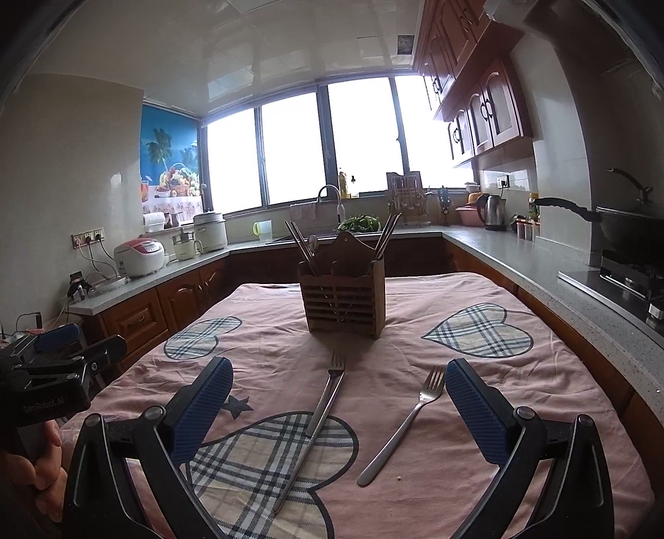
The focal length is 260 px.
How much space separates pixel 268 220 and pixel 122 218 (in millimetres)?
1261

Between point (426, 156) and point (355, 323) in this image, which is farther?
point (426, 156)

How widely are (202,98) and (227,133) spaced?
0.520 meters

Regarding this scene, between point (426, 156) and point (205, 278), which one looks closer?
point (205, 278)

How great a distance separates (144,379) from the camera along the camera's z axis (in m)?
0.339

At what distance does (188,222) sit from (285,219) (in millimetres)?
997

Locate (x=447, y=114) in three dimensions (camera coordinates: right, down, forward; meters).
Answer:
(0.832, -1.284, 1.480)

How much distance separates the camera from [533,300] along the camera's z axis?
0.448 meters

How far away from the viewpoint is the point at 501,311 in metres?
0.439

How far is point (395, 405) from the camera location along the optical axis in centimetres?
27.6

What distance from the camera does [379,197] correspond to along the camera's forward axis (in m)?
1.941

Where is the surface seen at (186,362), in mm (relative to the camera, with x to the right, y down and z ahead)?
(-277, 142, 394)

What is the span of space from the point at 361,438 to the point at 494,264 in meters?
0.664

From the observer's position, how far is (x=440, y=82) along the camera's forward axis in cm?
118.9

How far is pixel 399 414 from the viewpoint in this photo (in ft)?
0.848

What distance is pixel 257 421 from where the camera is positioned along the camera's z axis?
10.64 inches

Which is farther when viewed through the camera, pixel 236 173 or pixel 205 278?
pixel 236 173
